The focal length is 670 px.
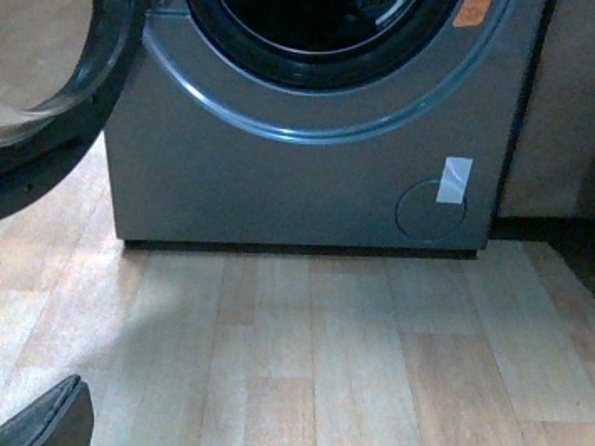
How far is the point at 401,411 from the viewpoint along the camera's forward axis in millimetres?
827

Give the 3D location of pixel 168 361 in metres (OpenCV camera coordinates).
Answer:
(-0.172, 0.185, 0.881)

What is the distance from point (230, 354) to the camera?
899 millimetres

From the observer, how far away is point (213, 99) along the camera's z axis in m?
0.977

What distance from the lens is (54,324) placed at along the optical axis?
3.056ft

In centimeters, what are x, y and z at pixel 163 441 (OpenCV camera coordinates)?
(-15.6, 25.4, 75.8)

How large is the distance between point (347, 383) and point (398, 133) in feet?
1.257

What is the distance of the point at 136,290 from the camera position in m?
1.012

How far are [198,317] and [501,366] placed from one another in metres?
0.434

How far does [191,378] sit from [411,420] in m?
0.285

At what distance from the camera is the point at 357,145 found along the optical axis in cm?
102.5

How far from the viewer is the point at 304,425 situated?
0.796 m

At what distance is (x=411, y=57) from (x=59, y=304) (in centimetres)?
61.5

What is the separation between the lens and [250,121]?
0.997 meters

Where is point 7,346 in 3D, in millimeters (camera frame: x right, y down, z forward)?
(-390, 166, 885)

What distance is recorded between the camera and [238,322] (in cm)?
96.3

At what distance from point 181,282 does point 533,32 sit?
2.039 feet

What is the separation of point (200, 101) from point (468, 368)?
0.533m
